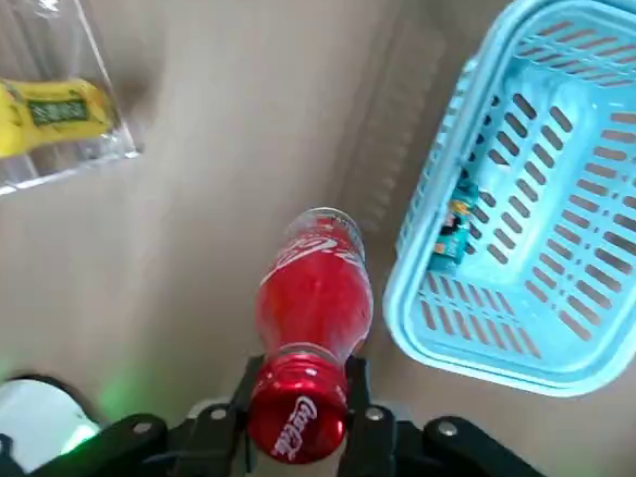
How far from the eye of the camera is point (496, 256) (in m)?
0.536

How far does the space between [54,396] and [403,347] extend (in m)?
0.528

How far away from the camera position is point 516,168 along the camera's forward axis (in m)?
0.498

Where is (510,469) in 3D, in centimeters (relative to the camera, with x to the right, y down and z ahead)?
(4.0, 4.8, 8.5)

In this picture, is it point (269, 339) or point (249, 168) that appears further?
point (249, 168)

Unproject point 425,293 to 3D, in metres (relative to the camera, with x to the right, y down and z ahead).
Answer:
(0.119, 0.061, 0.464)

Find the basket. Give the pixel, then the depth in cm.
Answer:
(504,358), 40.0 cm

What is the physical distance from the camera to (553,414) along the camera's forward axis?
24.27 inches

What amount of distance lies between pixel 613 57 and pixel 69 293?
0.668 metres

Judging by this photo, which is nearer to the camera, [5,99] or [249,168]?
[5,99]

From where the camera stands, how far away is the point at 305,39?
46.0 centimetres

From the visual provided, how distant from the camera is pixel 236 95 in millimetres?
481

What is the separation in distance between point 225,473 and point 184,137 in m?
0.465

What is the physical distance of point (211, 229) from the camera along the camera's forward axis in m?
0.534

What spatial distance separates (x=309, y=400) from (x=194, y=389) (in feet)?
1.851

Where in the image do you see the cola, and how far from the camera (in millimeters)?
(315, 303), 156 millimeters

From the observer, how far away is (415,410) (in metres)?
0.618

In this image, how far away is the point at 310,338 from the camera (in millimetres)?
140
